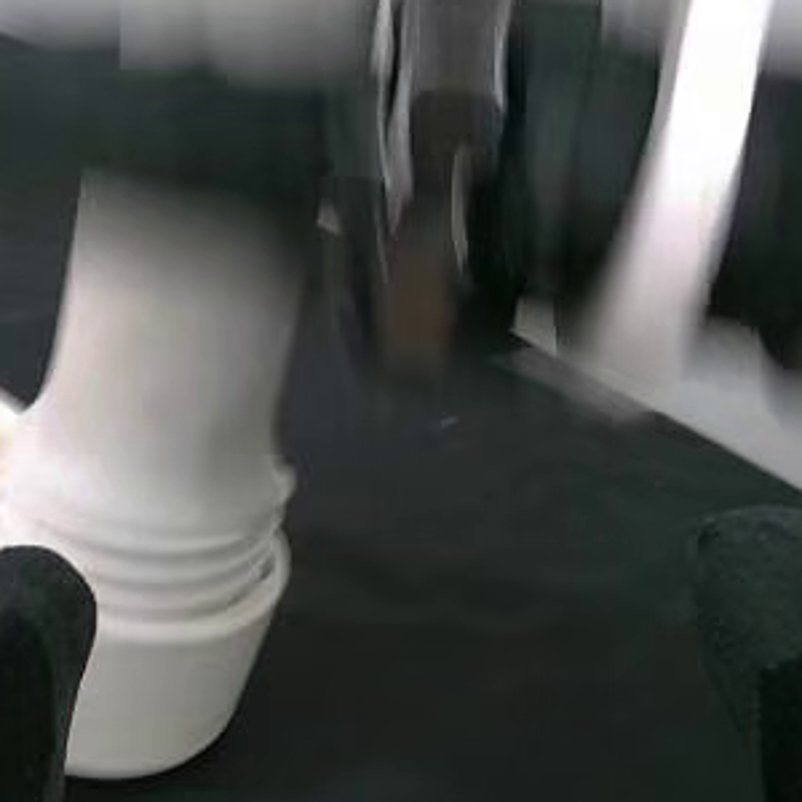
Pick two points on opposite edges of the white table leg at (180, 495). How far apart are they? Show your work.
Real size ~ 4.6 cm
Opposite edges: (13, 443), (276, 526)
Apparent size = sqrt((276 - 13)**2 + (526 - 443)**2) = 276 px
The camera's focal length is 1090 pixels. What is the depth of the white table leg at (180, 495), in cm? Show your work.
Depth = focal length * real size / apparent size = 1090 * 4.6 / 276 = 18.2 cm
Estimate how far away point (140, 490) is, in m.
0.169
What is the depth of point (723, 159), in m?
0.122
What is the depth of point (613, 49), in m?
0.123
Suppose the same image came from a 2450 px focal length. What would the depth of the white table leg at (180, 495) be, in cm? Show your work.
Depth = focal length * real size / apparent size = 2450 * 4.6 / 276 = 40.8 cm
